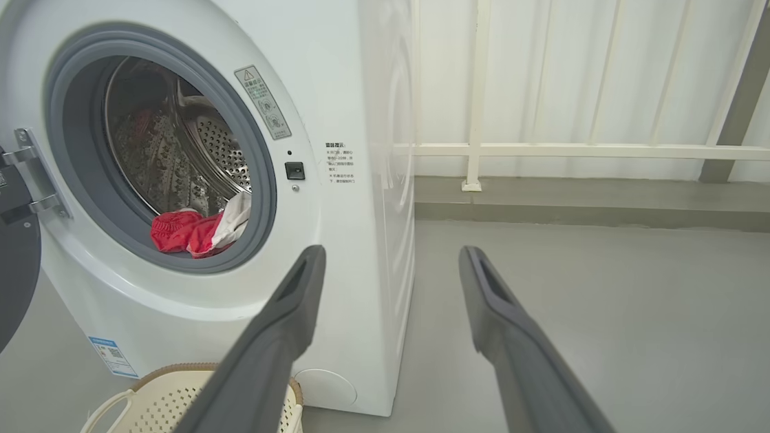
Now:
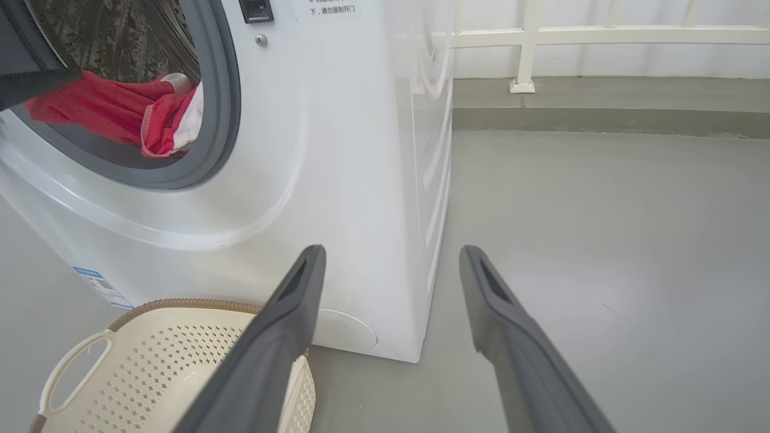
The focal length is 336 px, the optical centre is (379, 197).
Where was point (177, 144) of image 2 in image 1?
[213, 243]
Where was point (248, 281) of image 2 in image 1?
hidden
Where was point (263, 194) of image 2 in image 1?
[278, 278]
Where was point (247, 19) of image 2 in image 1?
[288, 177]
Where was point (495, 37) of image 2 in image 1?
[448, 148]
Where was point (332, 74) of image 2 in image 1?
[338, 211]
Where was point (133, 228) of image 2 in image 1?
[162, 303]
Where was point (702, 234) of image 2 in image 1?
[610, 308]
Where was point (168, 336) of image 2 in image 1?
[175, 398]
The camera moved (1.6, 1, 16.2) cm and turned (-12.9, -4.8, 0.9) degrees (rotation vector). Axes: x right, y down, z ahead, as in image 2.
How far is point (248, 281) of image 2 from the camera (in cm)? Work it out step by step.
Same point in image 1: hidden, so can't triangulate
Depth by eye ≈ 41.3 cm
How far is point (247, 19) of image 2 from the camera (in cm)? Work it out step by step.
Same point in image 1: (288, 177)
Lens distortion: small
Without the rotation = (288, 177) rotated by (12.9, 4.8, -0.9) degrees = (314, 101)
Shift in y = 101 - 19 = 82 px
Pixels from centre = 101 - 197 = -96 px
Depth = (focal length · move down - pixels from centre · move ahead) / shift = (336 · 1 - (-96) · 16.2) / 82 = (336 - (-1555.2)) / 82 = 1891.2 / 82 = 23.1 cm
